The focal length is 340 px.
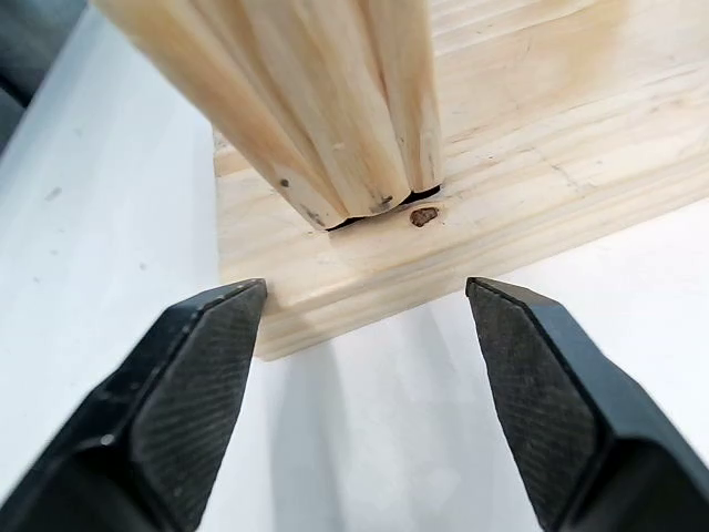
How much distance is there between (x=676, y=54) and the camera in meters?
0.122

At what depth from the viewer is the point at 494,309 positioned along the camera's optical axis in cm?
8.5

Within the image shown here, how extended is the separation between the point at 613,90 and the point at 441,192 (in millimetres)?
75

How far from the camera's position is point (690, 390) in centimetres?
8.2

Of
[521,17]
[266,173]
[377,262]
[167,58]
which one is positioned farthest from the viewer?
[521,17]

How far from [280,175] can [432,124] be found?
1.58 inches

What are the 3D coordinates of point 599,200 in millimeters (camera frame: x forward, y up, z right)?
(103, 23, 72)

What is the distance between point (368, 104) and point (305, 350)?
0.248 feet

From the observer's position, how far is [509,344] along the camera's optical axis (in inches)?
2.90

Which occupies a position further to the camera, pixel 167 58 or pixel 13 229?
pixel 13 229

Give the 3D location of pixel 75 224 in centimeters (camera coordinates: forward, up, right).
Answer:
(17.1, 2.6, -14.6)

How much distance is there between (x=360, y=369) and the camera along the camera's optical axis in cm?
10.5

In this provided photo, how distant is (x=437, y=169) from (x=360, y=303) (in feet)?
0.152

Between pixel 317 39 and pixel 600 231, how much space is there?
0.102 metres

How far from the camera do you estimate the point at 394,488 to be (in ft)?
0.286

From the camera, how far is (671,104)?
111 mm

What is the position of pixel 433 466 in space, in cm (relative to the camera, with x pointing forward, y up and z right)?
(8.7, -4.9, 1.8)

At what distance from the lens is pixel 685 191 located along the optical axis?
0.106m

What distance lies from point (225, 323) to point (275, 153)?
4.0cm

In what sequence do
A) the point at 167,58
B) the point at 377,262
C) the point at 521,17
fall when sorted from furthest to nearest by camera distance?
the point at 521,17
the point at 377,262
the point at 167,58

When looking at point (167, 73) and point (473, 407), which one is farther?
point (473, 407)

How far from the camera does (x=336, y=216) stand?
4.02 inches

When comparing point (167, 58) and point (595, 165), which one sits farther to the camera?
point (595, 165)
